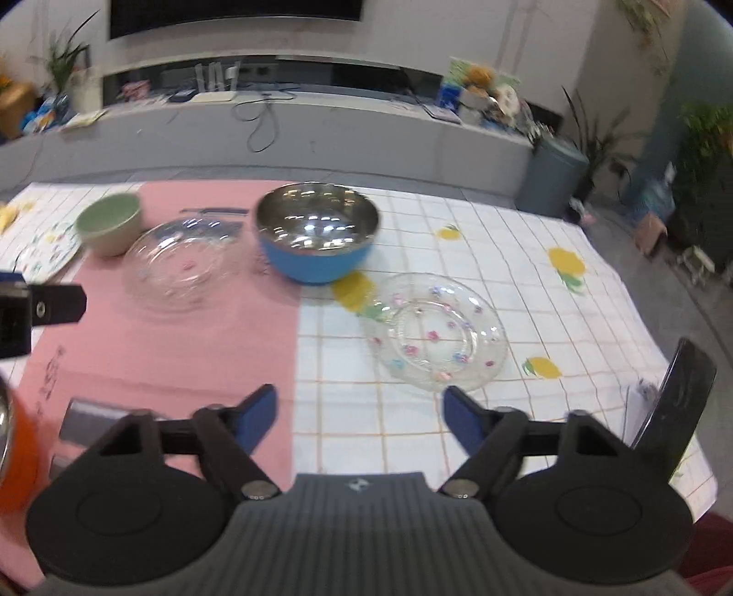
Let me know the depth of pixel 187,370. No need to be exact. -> Roughly 27 cm.
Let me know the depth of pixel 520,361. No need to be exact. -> Roughly 33 cm.
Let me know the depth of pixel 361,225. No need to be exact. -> Roughly 35 cm.
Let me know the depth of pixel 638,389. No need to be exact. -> Roughly 31 cm.
